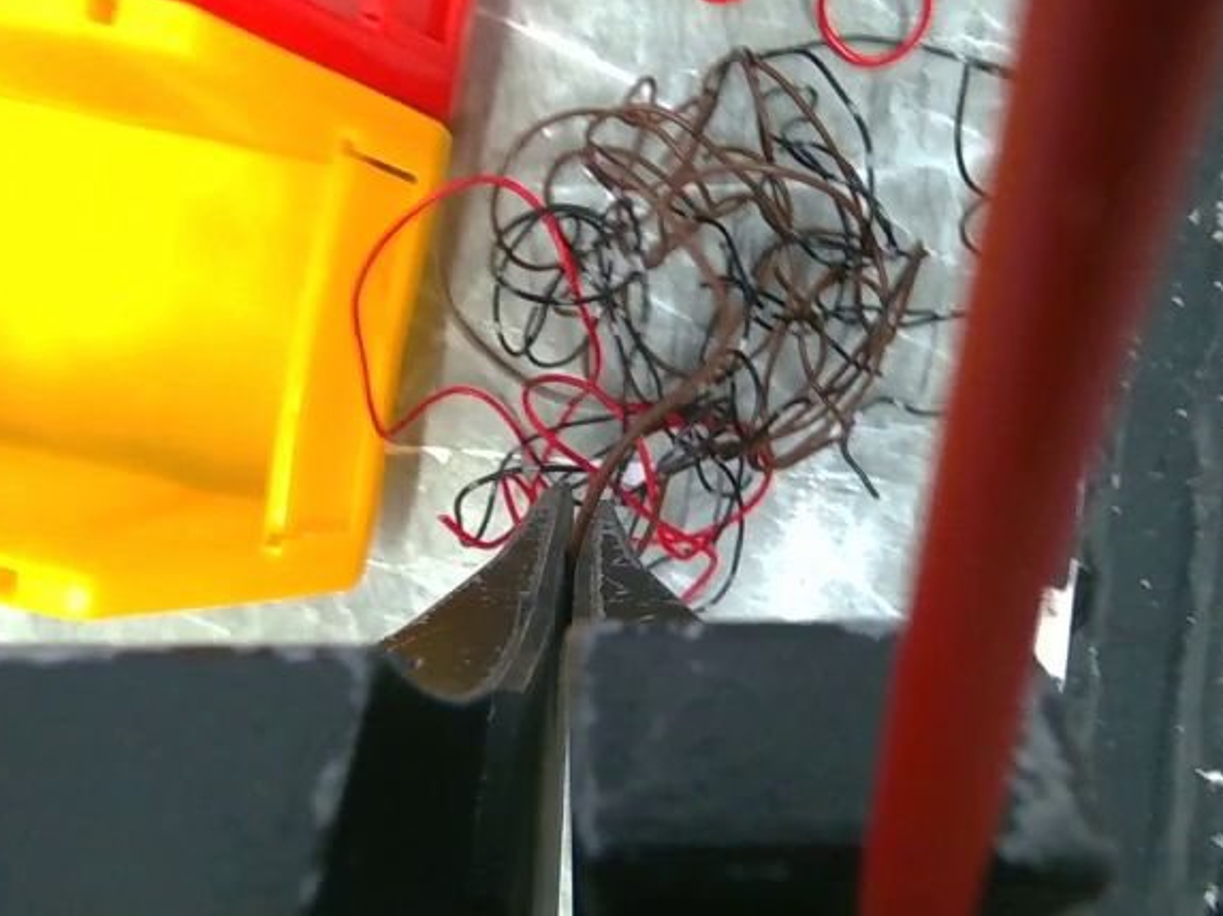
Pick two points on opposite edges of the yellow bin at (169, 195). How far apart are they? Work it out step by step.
Real span ≈ 12.1 cm
Edge pixels: (194, 9), (194, 605)
Span in the image = 605 − 9 = 596 px
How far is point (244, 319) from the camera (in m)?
0.236
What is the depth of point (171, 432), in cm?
23.7
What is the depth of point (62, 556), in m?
0.166
